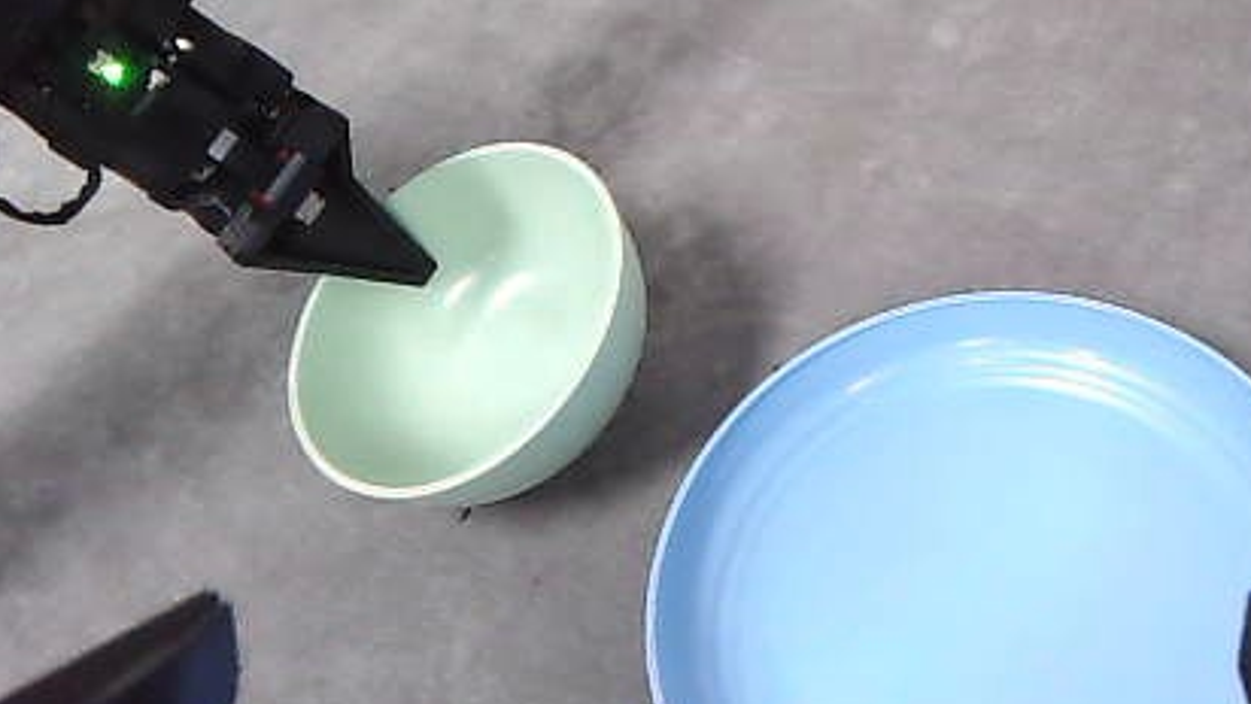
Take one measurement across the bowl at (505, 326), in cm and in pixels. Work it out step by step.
Actual size ≈ 13.4 cm
Edge pixels: (349, 489), (602, 186)
Size in pixels = √((602 - 349)² + (489 - 186)²) = 395 px
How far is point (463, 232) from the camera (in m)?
0.52
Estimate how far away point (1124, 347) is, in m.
0.43
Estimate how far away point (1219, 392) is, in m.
0.41
